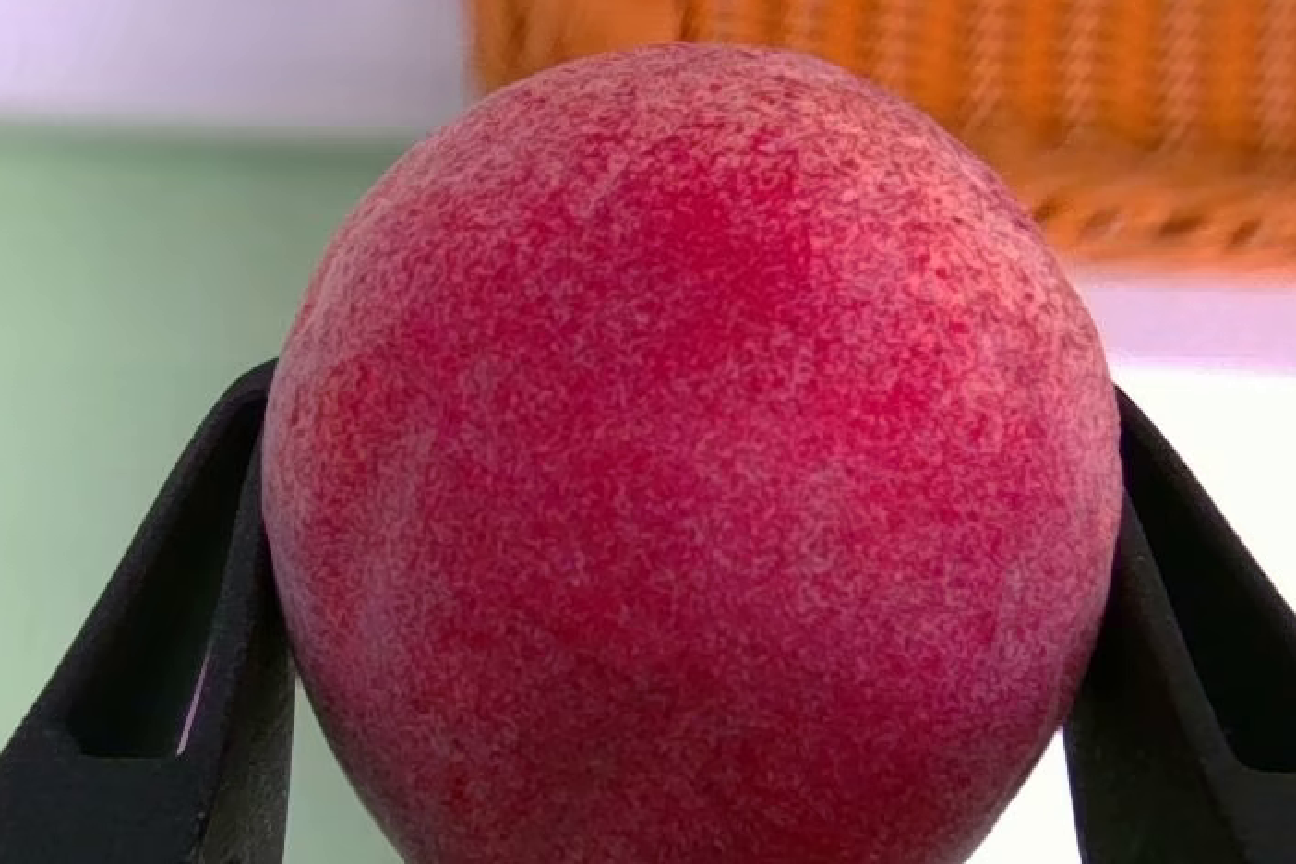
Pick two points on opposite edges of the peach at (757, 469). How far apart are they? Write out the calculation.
True size ≈ 6.5 cm
Edges: (336, 750), (1061, 267)
Size in the image = √((1061 − 336)² + (750 − 267)²) = 871 px
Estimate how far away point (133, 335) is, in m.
0.32
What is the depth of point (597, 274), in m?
0.08
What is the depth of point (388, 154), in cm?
31.3
